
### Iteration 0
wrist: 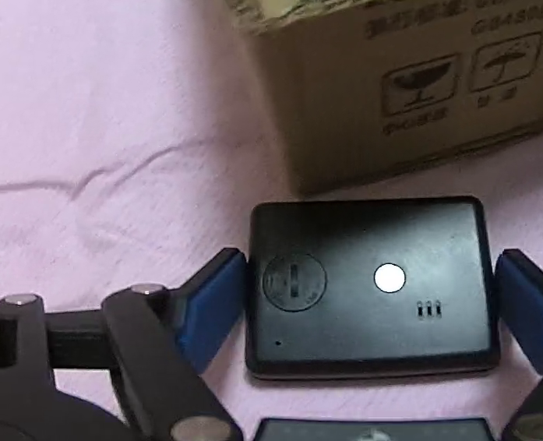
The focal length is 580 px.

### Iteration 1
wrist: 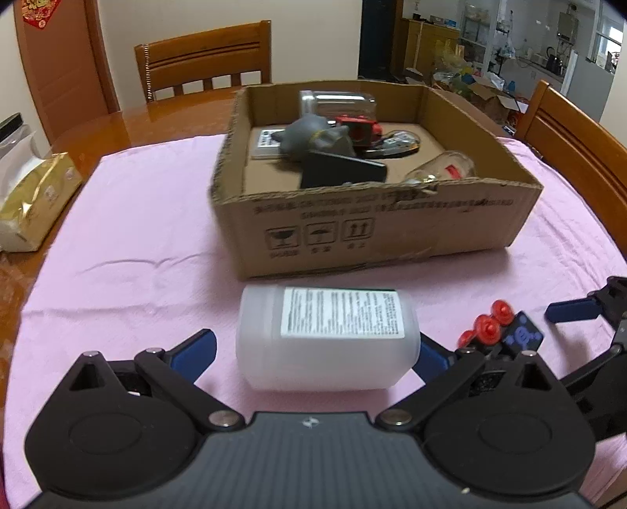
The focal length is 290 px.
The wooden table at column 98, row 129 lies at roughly 0.435 m from the camera.
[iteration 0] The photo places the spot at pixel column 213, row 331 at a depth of 0.128 m.
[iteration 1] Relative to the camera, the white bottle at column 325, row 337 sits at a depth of 0.106 m.
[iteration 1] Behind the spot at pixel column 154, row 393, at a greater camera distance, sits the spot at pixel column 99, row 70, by 1.181 m.
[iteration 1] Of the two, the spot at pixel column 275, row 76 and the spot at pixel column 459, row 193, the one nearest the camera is the spot at pixel column 459, row 193.
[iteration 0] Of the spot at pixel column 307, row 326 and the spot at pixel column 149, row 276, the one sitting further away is the spot at pixel column 149, row 276.
